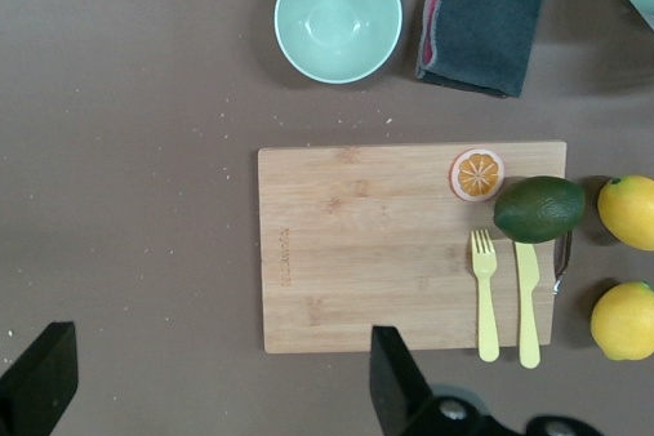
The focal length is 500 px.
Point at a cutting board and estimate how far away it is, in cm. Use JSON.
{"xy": [365, 225], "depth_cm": 54.3}
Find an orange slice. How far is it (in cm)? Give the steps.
Pixel: (477, 173)
Endpoints: (450, 175), (503, 175)
Size in pixels = 503 − 450 = 53 px
Physical size ≈ 5.6 cm
Depth = focal length × physical size ÷ size in pixels = 500 × 5.6 ÷ 53 = 52.8 cm
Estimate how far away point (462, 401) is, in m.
0.11
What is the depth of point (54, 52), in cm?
52.9
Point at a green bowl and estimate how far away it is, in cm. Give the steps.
Pixel: (339, 4)
Endpoints: (275, 18), (401, 18)
Size in pixels = 401 − 275 = 126 px
Physical size ≈ 11.9 cm
Depth = focal length × physical size ÷ size in pixels = 500 × 11.9 ÷ 126 = 47.2 cm
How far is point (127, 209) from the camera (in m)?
0.56
